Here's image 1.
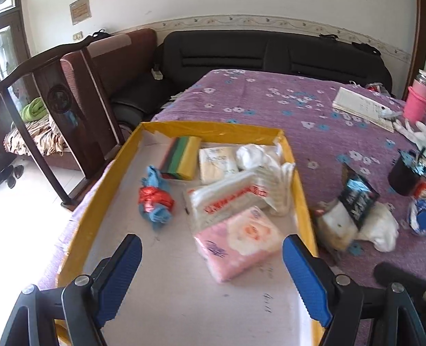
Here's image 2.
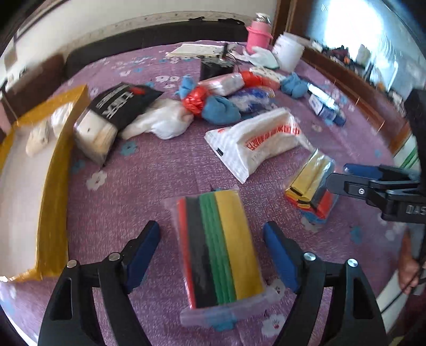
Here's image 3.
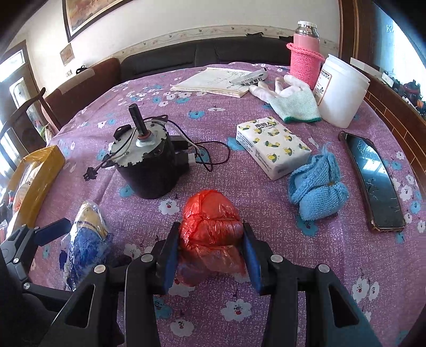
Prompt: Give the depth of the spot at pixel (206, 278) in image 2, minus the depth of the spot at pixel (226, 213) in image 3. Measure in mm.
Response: -21mm.

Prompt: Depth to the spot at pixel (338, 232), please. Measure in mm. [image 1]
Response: 185mm.

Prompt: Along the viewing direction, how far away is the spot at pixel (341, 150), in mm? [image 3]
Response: 168mm.

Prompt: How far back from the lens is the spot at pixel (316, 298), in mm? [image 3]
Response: 48mm.

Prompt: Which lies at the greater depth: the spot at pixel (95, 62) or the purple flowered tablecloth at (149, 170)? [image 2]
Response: The spot at pixel (95, 62).

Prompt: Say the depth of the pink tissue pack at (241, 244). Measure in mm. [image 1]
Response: 186mm.

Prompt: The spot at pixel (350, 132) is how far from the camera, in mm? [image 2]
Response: 236mm.

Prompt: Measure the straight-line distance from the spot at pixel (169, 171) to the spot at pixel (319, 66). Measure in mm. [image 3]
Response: 420mm.

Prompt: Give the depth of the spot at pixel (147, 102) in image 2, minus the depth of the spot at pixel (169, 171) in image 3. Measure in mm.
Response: 29mm.

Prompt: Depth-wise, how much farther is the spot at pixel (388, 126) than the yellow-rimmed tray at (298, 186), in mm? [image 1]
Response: 178mm.

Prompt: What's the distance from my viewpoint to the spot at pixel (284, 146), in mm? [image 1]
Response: 288mm.

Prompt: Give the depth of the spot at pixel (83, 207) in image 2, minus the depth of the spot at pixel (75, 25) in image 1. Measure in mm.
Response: -1410mm.

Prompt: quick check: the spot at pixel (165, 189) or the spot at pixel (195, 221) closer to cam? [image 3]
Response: The spot at pixel (195, 221).

